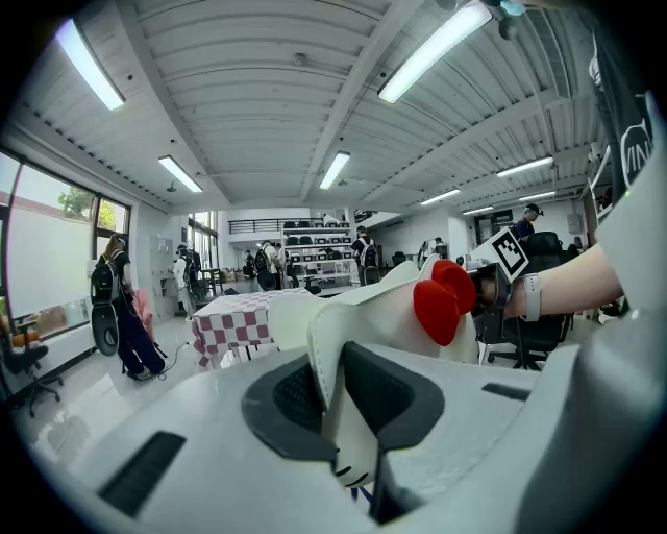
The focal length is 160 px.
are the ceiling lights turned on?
yes, they're lit up
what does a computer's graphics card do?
it handles the work of drawing images and video so they can be shown on a screen.
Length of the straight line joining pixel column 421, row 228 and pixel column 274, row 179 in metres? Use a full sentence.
The Euclidean distance from pixel column 421, row 228 to pixel column 274, row 179 measures 5.67 m.
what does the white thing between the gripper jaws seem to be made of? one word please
leather
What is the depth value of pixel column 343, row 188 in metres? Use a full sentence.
The estimated depth of pixel column 343, row 188 from the camera is 4.01 m.
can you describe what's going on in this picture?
it's a wide fisheye view of a bright workshop-like room with a white ceiling, long lights and several people standing around, some wearing backpack-like gear. up close, dark gripper jaws are around a soft-looking white item, and an arm with a white wristband reaches in from the right.
